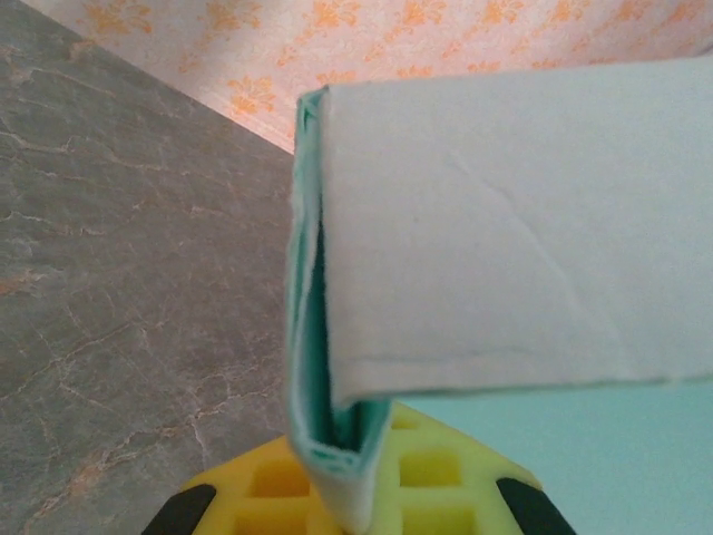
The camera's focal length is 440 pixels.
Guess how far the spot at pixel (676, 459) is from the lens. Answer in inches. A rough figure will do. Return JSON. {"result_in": 5}
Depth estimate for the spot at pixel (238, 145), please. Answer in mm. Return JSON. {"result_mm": 456}
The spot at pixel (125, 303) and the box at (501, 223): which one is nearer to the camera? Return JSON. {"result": "box at (501, 223)"}
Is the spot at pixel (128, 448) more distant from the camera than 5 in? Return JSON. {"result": true}
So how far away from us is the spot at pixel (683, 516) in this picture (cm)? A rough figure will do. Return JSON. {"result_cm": 13}
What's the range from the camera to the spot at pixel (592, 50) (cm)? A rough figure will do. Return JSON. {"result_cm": 56}
